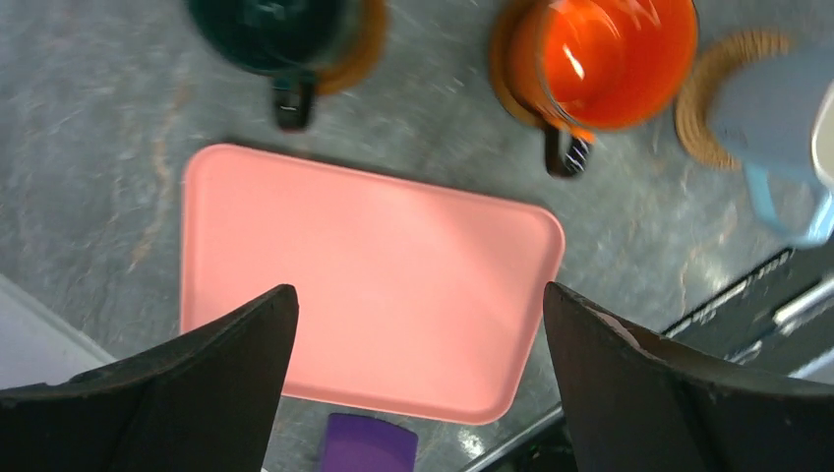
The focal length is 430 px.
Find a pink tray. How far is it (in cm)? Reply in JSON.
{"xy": [418, 263], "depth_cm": 36.6}
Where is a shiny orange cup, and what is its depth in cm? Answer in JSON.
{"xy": [600, 58], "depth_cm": 30.7}
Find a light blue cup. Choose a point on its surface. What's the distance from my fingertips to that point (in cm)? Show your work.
Where the fingertips would meet: at (418, 290), depth ~ 14.9 cm
Light blue cup: at (771, 113), depth ~ 24.2 cm
Ahead = object depth - fingertip depth = 24.2 - 14.9 = 9.3 cm
Right of the fingertips ~ 20.2 cm
Down from the fingertips ~ -9.0 cm
Total distance = sqrt(ahead**2 + right**2 + down**2) = sqrt(9.3**2 + 20.2**2 + (-9.0)**2) = 24.0 cm
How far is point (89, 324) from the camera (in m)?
0.379
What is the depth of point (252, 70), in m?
0.229
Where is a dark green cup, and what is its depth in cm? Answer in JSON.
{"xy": [305, 29], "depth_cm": 29.6}
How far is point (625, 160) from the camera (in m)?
0.340
